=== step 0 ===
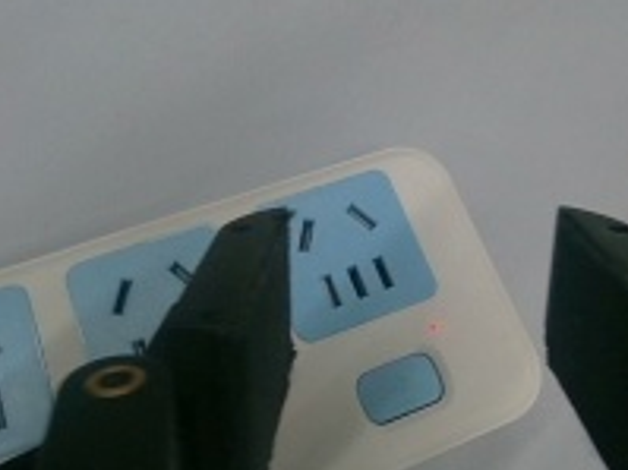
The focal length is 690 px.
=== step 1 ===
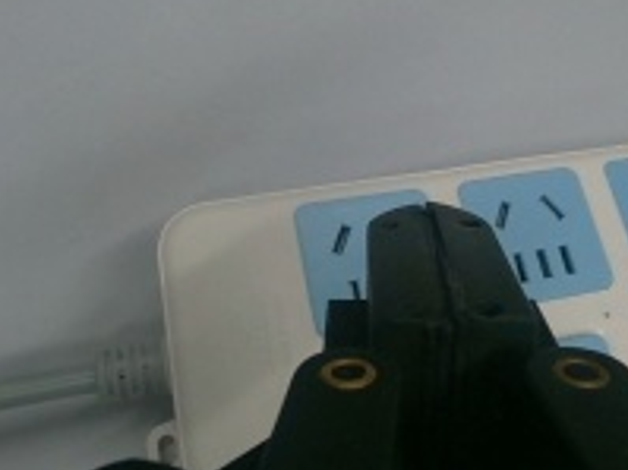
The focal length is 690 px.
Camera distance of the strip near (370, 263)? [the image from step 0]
6.2 in
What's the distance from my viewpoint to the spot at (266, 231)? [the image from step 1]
6.6 in
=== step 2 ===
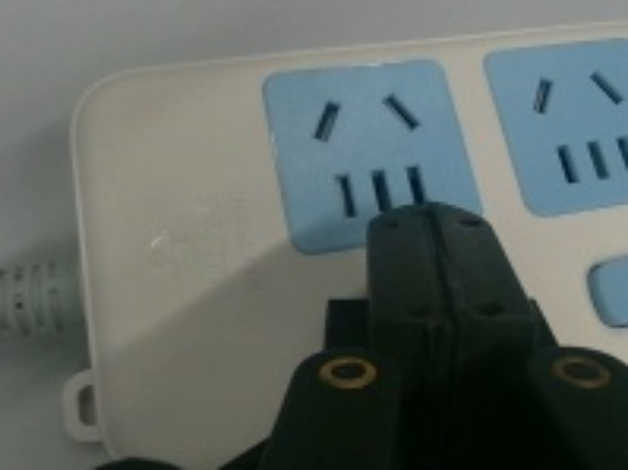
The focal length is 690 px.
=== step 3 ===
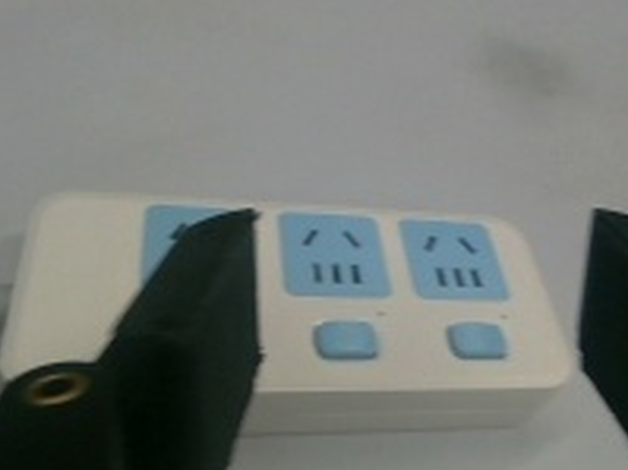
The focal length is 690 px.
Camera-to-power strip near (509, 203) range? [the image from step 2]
4.8 in
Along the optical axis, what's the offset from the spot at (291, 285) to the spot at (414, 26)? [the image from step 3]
6.7 in
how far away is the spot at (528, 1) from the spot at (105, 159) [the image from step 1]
6.1 in
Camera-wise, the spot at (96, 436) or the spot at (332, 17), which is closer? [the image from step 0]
The spot at (96, 436)
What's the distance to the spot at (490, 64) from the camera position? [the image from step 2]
5.1 in
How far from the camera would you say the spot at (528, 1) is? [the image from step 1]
9.3 in
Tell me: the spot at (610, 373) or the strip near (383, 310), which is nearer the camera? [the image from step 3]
The spot at (610, 373)
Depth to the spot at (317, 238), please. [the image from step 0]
6.2 in
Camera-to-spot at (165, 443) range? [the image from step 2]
4.2 in
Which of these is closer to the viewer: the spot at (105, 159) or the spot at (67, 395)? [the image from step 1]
The spot at (67, 395)
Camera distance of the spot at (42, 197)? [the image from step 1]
7.9 in
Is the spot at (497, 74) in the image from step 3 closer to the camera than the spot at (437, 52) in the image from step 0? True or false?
False
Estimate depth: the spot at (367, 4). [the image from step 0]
8.7 in
